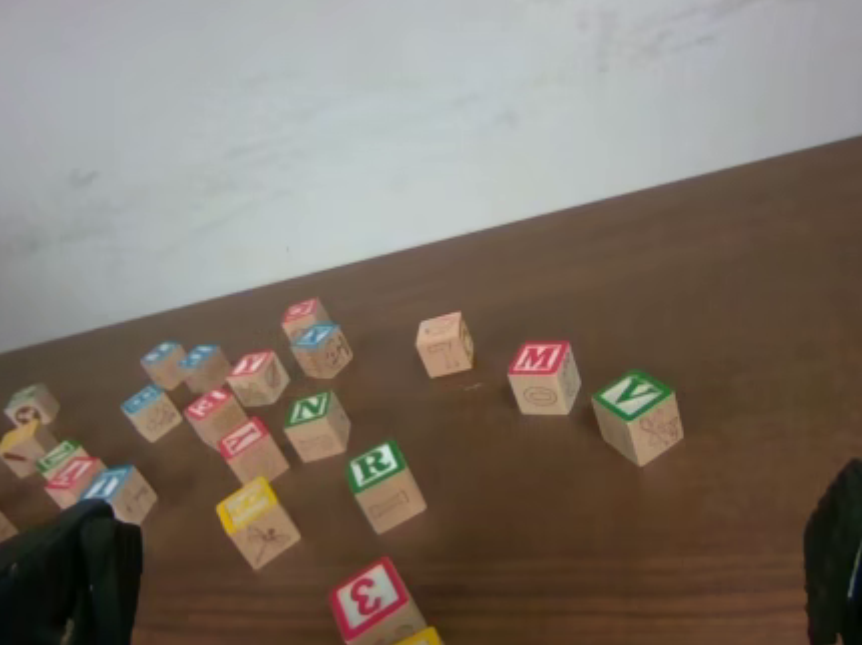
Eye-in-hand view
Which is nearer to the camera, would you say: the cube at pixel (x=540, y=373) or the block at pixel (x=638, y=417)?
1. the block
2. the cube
1.

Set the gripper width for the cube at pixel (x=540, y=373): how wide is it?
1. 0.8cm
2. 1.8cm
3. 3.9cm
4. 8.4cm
3.

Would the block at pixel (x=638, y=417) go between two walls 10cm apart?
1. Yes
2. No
1.

